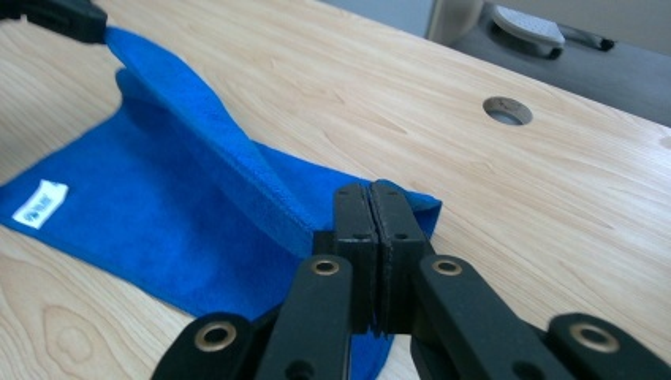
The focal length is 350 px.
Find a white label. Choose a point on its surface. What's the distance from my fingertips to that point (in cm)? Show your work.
Where the fingertips would meet: pixel (362, 209), depth ≈ 11.2 cm
White label: pixel (40, 205), depth ≈ 24.3 cm
Ahead = object depth − fingertip depth = 24.3 − 11.2 = 13.1 cm
Right of the fingertips ≈ -21.9 cm
Down from the fingertips ≈ 0.5 cm
Straight-line distance = √(ahead² + right² + down²) = √(13.1² + (-21.9)² + 0.5²) = 25.5 cm
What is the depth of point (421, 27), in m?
1.471
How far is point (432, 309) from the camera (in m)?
0.062
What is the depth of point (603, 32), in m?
1.174
